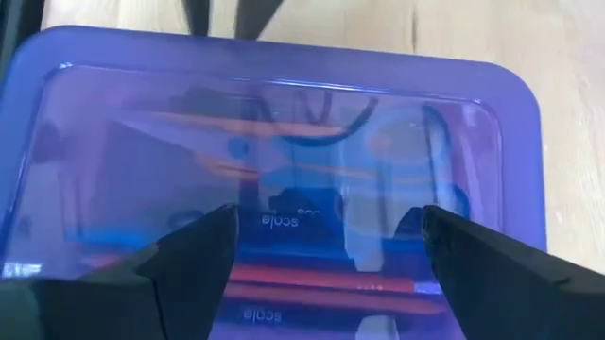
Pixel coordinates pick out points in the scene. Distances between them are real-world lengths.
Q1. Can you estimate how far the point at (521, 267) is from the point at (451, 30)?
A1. Approximately 15.6 cm.

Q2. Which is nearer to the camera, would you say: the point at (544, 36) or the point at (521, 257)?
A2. The point at (521, 257) is the nearer one.

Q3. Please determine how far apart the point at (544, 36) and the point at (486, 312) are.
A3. Best guess: 18.0 cm.

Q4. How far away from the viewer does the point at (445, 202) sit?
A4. Somewhere near 12.6 cm.

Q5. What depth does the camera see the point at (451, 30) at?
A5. Looks like 17.5 cm.

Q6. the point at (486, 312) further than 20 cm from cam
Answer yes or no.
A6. No.

